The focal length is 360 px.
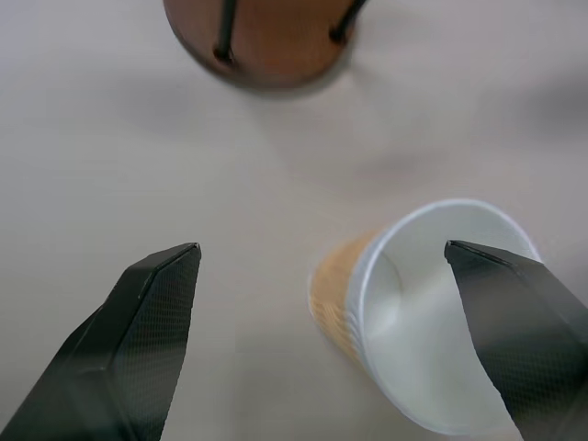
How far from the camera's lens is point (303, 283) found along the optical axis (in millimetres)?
194

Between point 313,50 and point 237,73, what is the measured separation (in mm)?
45

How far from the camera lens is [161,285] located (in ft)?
0.244

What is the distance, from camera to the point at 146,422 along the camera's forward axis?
6.6cm

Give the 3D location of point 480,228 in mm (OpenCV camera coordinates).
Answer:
(72, 3, 135)

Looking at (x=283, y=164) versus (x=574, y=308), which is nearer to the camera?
(x=574, y=308)

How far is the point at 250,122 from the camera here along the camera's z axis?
0.197m

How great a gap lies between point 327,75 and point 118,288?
180mm

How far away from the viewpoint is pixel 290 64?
19.9 cm

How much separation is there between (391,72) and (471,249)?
0.165 metres

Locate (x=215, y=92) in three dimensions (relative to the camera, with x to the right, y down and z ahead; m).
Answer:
(-0.039, -0.069, 0.194)

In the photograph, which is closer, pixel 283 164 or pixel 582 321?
pixel 582 321

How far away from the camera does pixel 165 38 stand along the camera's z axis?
190 millimetres

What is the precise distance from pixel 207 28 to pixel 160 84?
0.040 meters

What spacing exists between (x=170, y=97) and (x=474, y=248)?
162 millimetres

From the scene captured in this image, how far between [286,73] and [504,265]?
159mm

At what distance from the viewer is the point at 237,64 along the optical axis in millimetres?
194

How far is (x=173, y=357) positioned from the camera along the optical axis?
0.261 feet

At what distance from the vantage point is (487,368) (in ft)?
0.268

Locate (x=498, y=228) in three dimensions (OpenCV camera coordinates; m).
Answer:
(0.077, 0.003, 0.132)

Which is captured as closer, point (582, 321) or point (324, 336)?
point (582, 321)
